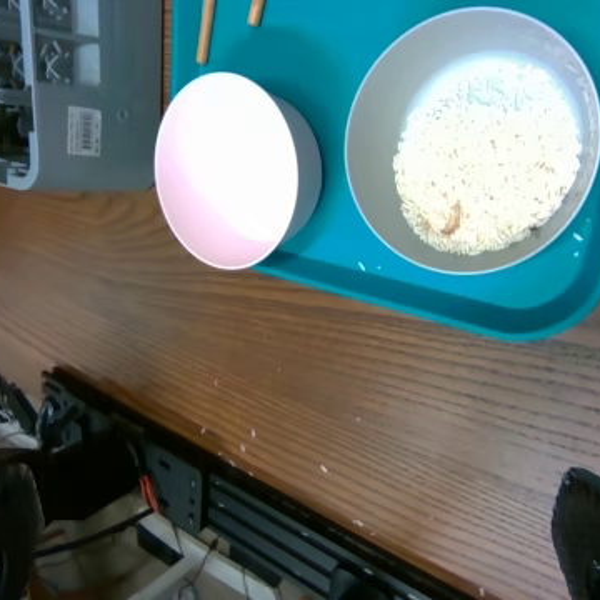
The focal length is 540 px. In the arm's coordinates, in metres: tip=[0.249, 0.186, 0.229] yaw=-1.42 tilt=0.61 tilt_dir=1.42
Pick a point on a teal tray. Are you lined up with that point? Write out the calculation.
Teal tray: pixel (307, 55)
Going straight down, the gripper lands at: (544, 270)
Offset right in the image ≈ -0.152 m
Offset up in the image ≈ 0.118 m
Image right, in the arm's axes = (cos(yaw), sin(yaw)) = (cos(-1.42), sin(-1.42)) = (0.150, -0.989)
Image up, in the arm's axes = (-sin(yaw), cos(yaw)) = (0.989, 0.150)
Move = offset right · image right + offset up · image up = -0.152 · (0.150, -0.989) + 0.118 · (0.989, 0.150) = (0.094, 0.168) m
Goal = tip + move = (0.249, 0.186) + (0.094, 0.168) = (0.343, 0.354) m
Distance to move = √(0.094² + 0.168²) = 0.193 m
Lined up (within 0.02 m)? 0.193 ≥ 0.02, so no
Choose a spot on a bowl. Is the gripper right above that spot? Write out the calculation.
Bowl: pixel (237, 152)
Going straight down, the gripper lands at: (544, 270)
Offset right in the image ≈ -0.190 m
Offset up in the image ≈ 0.059 m
Image right, in the arm's axes = (cos(yaw), sin(yaw)) = (cos(-1.42), sin(-1.42)) = (0.150, -0.989)
Image up, in the arm's axes = (-sin(yaw), cos(yaw)) = (0.989, 0.150)
Move = offset right · image right + offset up · image up = -0.190 · (0.150, -0.989) + 0.059 · (0.989, 0.150) = (0.030, 0.197) m
Goal = tip + move = (0.249, 0.186) + (0.030, 0.197) = (0.279, 0.383) m
Distance to move = √(0.030² + 0.197²) = 0.199 m
Lined up (within 0.02 m)? 0.199 ≥ 0.02, so no
